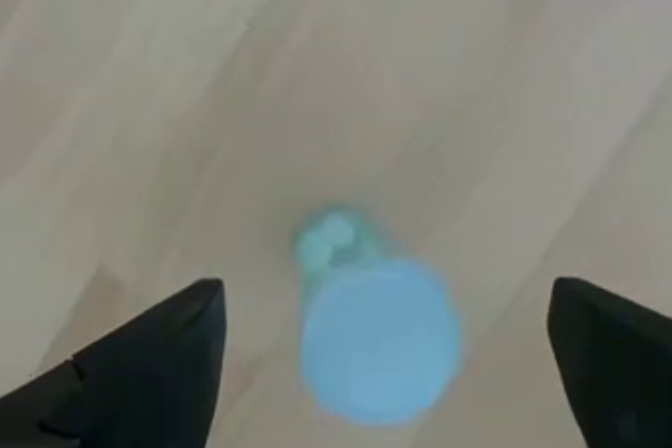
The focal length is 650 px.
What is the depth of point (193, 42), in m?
0.152
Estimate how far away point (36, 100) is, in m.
0.151
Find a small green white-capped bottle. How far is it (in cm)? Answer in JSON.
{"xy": [368, 335], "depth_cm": 10.1}
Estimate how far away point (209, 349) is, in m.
0.096
